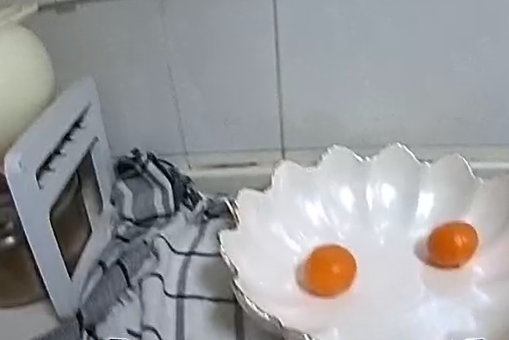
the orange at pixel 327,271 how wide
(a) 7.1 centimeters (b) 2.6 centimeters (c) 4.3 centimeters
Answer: (c) 4.3 centimeters
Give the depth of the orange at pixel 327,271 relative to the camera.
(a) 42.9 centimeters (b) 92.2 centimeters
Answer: (a) 42.9 centimeters
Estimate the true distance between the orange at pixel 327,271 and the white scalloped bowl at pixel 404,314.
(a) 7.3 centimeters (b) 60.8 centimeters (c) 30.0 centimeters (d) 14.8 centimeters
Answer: (a) 7.3 centimeters
